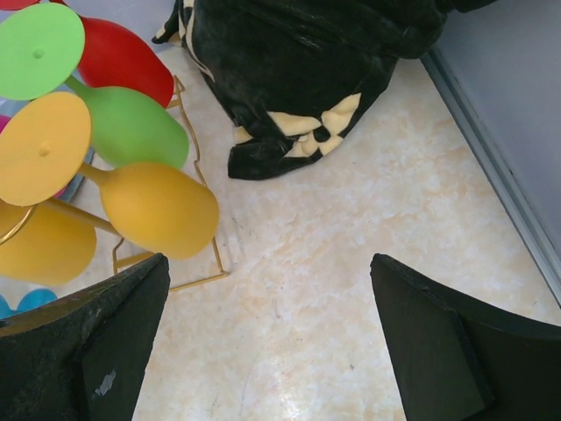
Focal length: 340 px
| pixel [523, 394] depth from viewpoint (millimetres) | 62 |
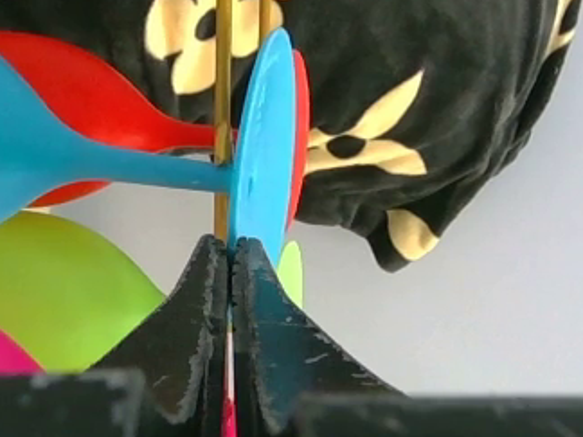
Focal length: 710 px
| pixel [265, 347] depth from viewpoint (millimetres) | 88 |
